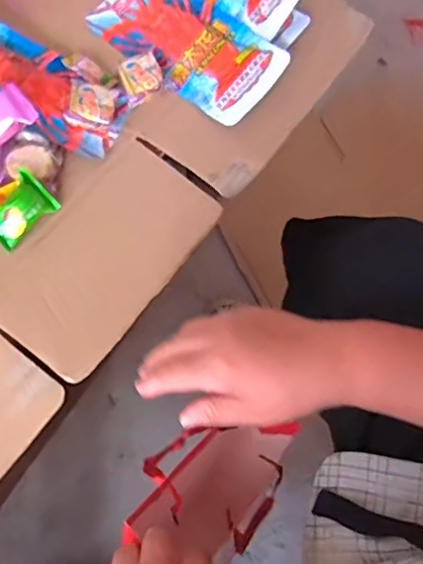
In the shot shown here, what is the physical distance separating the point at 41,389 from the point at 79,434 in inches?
18.60

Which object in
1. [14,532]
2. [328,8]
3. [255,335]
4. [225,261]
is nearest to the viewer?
[255,335]

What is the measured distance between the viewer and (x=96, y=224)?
520 millimetres

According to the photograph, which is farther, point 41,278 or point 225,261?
point 225,261

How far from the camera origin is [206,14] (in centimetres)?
60.0

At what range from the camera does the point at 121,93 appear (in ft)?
1.86

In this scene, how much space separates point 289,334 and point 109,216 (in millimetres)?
217

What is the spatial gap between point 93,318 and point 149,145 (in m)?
0.18

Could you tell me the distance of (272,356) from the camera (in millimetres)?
386

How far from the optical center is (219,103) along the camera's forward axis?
1.879ft

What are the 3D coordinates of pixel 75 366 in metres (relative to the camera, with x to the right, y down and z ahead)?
(-0.113, 0.070, 0.469)

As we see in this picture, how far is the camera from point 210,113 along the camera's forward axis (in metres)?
0.57

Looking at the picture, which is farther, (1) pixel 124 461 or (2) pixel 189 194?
(1) pixel 124 461

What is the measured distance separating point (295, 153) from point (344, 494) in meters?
0.75

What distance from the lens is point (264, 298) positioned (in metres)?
1.01

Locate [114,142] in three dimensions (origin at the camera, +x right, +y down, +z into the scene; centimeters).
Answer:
(-9.3, -13.3, 55.1)

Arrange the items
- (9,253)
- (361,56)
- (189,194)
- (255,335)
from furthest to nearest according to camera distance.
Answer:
(361,56) → (189,194) → (9,253) → (255,335)

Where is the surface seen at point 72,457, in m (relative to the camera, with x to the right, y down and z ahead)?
(-0.223, 0.282, 0.897)

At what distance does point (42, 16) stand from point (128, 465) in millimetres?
626

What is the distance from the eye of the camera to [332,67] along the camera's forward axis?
60.3 centimetres

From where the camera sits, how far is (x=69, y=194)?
20.60 inches

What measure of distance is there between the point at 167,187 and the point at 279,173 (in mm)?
580

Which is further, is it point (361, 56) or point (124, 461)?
point (361, 56)
